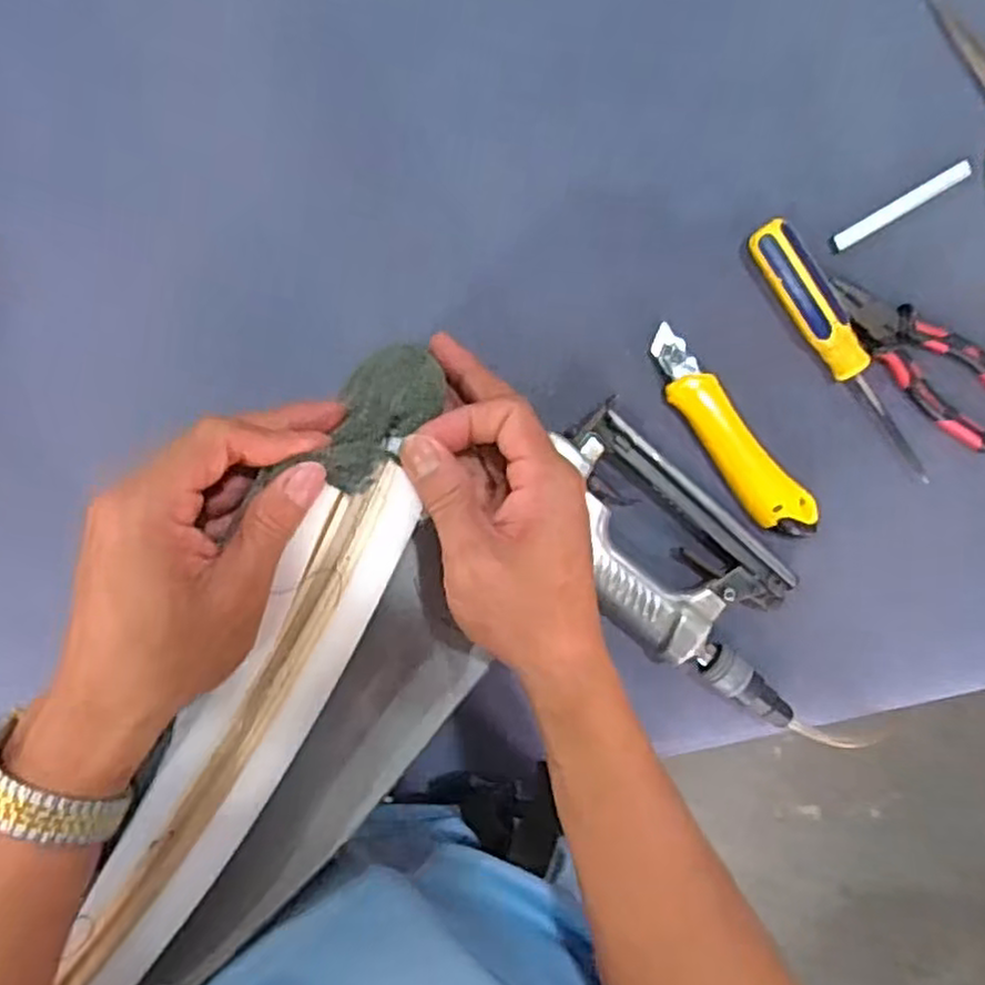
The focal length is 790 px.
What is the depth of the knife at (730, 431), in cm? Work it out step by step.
Opposite edges: (651, 341), (807, 535)
True span parallel to the image plane ≈ 16.7 cm
Apparent span = √((807 - 651)² + (535 - 341)²) = 249 px
Distance = focal length × true span / apparent span = 790 × 16.7 / 249 = 53.0 cm
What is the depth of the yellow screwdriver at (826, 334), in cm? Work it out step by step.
Opposite edges: (759, 227), (927, 480)
True span parallel to the image plane ≈ 19.8 cm
Apparent span = √((927 - 759)² + (480 - 227)²) = 304 px
Distance = focal length × true span / apparent span = 790 × 19.8 / 304 = 51.5 cm
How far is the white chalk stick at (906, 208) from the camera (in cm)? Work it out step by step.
Opposite edges: (831, 248), (971, 165)
True span parallel to the image plane ≈ 10.9 cm
Apparent span = √((971 - 831)² + (248 - 165)²) = 163 px
Distance = focal length × true span / apparent span = 790 × 10.9 / 163 = 52.8 cm
